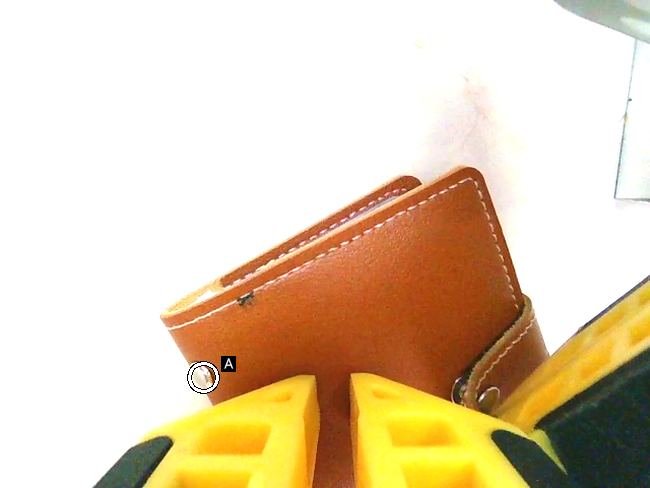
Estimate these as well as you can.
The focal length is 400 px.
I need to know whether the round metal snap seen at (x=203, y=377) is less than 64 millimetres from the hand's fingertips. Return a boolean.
True
